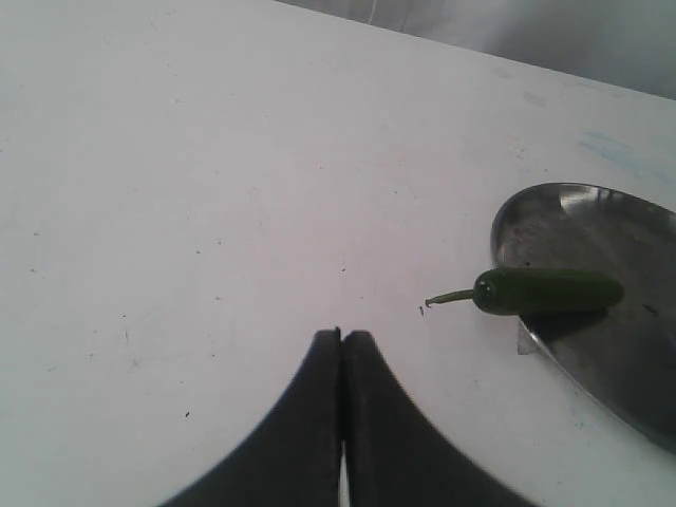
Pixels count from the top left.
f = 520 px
[INFO] the vegetable at <549, 290> z-depth: 0.327 meters
[INFO] farthest of point <133, 430> and point <208, 271>: point <208, 271>
[INFO] far object point <566, 63> vs point <500, 345>: point <566, 63>
[INFO] point <533, 343> camera distance: 0.332 meters
[INFO] lens-to-point <282, 467> distance: 0.067 meters
